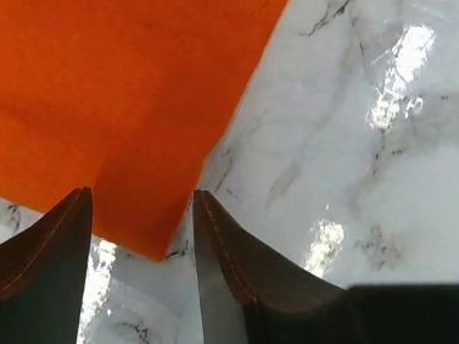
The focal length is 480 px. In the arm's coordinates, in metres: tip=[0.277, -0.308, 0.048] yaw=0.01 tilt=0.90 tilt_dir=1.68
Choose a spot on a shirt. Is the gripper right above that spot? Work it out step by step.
Shirt: at (38, 3)
Where the gripper would land: (155, 193)
Offset right in the image ≈ -0.042 m
Offset up in the image ≈ 0.070 m
Image right, in the arm's axes = (cos(yaw), sin(yaw)) = (cos(0.01), sin(0.01)) = (1.000, 0.010)
Image up, in the arm's axes = (-sin(yaw), cos(yaw)) = (-0.010, 1.000)
Move = offset right × image right + offset up × image up = -0.042 × (1.000, 0.010) + 0.070 × (-0.010, 1.000) = (-0.043, 0.070) m
Goal = tip + move = (0.277, -0.308) + (-0.043, 0.070) = (0.234, -0.238) m
Length of the move = √((-0.043)² + 0.070²) = 0.082 m
Lined up (within 0.02 m)? 0.082 ≥ 0.02, so no
